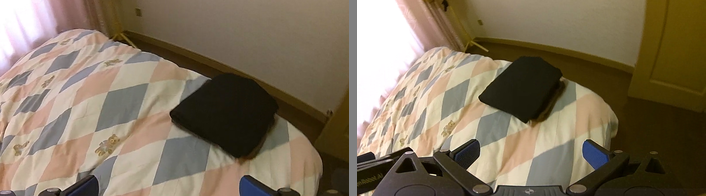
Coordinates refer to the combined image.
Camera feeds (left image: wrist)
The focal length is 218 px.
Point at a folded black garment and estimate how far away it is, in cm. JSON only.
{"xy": [227, 113], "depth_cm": 55.9}
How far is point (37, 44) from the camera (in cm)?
149.9
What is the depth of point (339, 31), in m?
0.846
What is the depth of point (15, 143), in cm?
63.1
